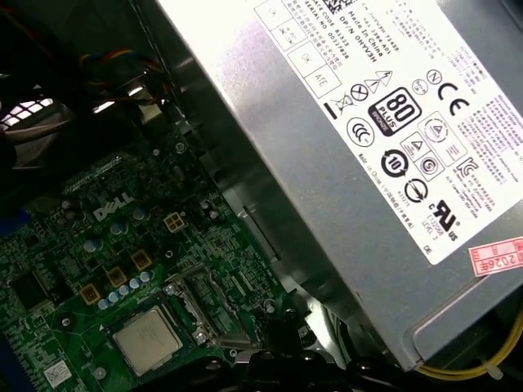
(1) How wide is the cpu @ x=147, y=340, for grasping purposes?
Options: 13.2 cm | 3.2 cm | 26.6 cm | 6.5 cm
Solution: 3.2 cm
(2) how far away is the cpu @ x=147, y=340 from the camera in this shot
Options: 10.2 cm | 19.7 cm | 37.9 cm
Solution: 19.7 cm
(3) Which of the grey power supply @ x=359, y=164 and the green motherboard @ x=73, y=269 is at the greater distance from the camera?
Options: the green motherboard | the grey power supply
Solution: the green motherboard
